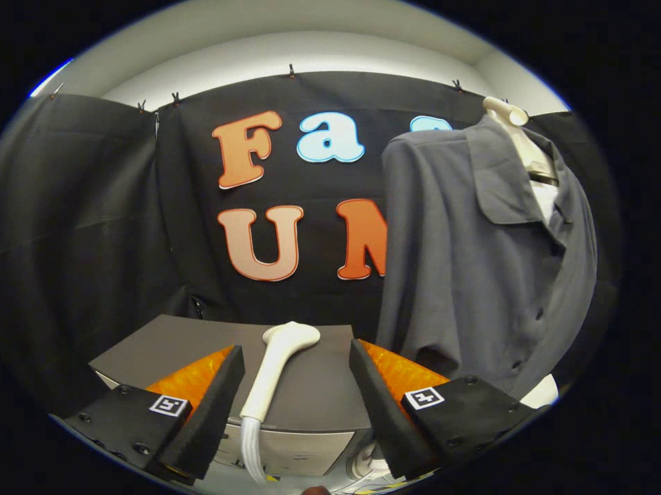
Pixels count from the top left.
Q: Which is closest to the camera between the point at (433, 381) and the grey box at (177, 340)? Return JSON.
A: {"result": "point at (433, 381)"}
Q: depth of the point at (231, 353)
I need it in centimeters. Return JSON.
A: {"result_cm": 11.3}
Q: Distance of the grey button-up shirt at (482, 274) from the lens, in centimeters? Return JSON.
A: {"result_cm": 19.3}
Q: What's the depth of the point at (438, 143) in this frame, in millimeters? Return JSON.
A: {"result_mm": 205}
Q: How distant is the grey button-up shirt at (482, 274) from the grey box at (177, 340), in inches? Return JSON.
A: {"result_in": 22.8}
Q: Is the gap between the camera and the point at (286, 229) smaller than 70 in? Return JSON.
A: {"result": true}
